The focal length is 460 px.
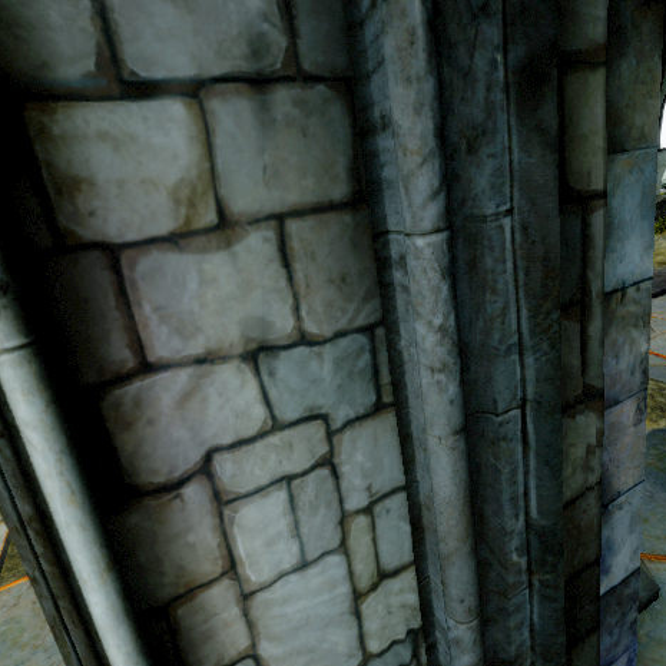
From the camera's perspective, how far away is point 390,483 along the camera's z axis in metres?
1.07

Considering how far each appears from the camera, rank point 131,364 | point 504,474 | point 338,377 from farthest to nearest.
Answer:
point 504,474, point 338,377, point 131,364

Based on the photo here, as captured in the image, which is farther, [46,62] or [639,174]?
[639,174]

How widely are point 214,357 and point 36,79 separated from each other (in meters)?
0.47

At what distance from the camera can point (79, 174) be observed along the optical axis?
69 cm

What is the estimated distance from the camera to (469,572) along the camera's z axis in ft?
3.67

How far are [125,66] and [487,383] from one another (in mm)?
888

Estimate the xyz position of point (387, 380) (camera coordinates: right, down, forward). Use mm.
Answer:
(123, 101, 1007)

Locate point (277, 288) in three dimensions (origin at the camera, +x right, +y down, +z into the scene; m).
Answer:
(-0.10, -0.08, 0.85)

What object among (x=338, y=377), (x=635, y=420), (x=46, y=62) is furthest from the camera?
(x=635, y=420)

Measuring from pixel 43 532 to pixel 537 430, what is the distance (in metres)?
0.97

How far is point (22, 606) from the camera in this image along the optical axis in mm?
3096

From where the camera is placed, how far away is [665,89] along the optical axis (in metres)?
1.65

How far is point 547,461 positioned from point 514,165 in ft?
2.19

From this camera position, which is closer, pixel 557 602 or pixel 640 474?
pixel 557 602

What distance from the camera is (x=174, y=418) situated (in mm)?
834

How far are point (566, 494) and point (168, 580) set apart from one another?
3.14ft

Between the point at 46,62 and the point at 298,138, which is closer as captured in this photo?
the point at 46,62

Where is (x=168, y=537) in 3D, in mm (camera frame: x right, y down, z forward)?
(-296, 370, 880)

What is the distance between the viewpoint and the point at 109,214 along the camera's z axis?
72 cm

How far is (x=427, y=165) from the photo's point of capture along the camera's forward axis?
81 centimetres

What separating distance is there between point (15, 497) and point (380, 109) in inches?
38.3

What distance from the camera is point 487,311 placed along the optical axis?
95 cm
